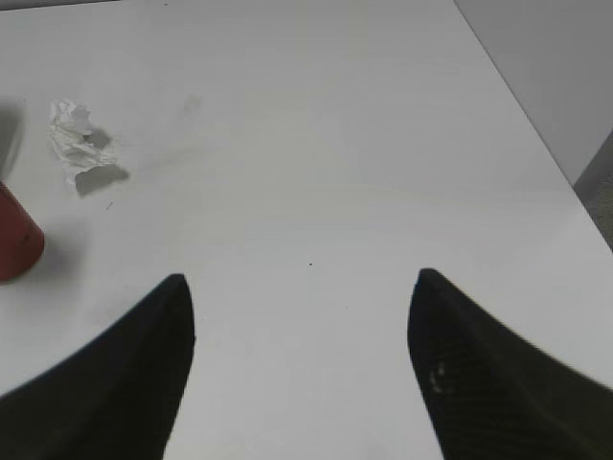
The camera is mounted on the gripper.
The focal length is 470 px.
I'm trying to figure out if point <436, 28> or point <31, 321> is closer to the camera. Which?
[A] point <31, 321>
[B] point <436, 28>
A
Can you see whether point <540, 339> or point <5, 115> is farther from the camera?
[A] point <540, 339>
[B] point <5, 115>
B
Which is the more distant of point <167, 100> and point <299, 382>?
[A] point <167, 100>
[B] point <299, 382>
A
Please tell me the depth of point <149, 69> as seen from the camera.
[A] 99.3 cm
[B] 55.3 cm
B
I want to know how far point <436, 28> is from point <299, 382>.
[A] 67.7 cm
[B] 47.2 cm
B
